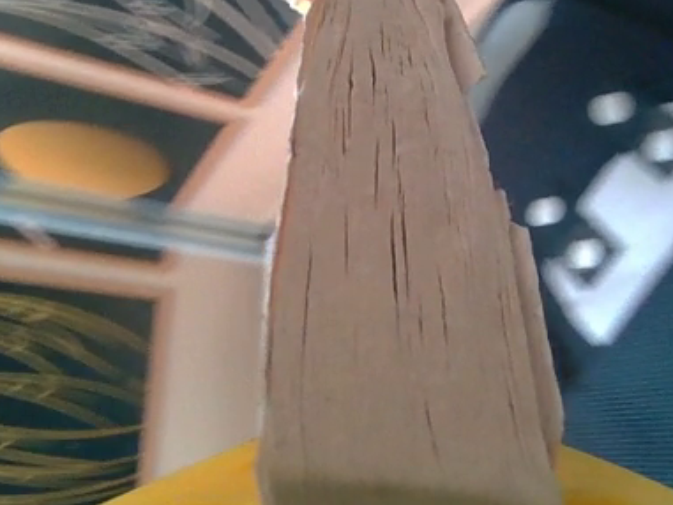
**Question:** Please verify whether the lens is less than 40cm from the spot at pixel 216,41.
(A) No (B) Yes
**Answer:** (A) No

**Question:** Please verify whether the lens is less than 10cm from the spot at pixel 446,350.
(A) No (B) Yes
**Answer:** (B) Yes

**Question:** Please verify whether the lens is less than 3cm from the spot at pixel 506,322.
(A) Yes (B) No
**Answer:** (B) No

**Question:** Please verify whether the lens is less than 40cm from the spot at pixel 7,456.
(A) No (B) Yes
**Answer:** (A) No

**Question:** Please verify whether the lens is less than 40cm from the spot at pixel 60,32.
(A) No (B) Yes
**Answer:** (A) No

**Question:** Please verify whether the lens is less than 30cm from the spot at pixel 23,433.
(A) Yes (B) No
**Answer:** (B) No

